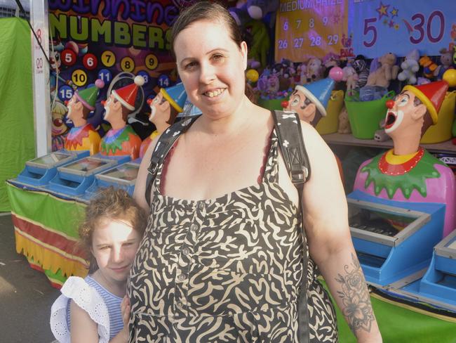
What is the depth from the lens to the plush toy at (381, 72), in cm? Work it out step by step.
Edges: (393, 53), (372, 86)
Actual span across the view ≈ 28.9 cm
Span in the image = √((393 − 372)² + (86 − 53)²) = 39 px
Focal length ≈ 500 px
Depth = focal length × actual span / span in the image = 500 × 28.9 / 39 = 370.5 cm
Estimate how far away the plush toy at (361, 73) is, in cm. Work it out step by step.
Edges: (358, 54), (363, 86)
Actual span across the view ≈ 25.1 cm
Span in the image = √((363 − 358)² + (86 − 54)²) = 32 px
Depth = focal length × actual span / span in the image = 500 × 25.1 / 32 = 392.2 cm
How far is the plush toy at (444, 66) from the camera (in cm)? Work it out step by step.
Edges: (446, 49), (437, 79)
Actual span across the view ≈ 22.5 cm
Span in the image = √((446 − 437)² + (79 − 49)²) = 31 px
Depth = focal length × actual span / span in the image = 500 × 22.5 / 31 = 362.9 cm
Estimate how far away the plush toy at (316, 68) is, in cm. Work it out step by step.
Edges: (314, 57), (314, 81)
Actual span across the view ≈ 19.9 cm
Span in the image = 81 − 57 = 24 px
Depth = focal length × actual span / span in the image = 500 × 19.9 / 24 = 414.6 cm
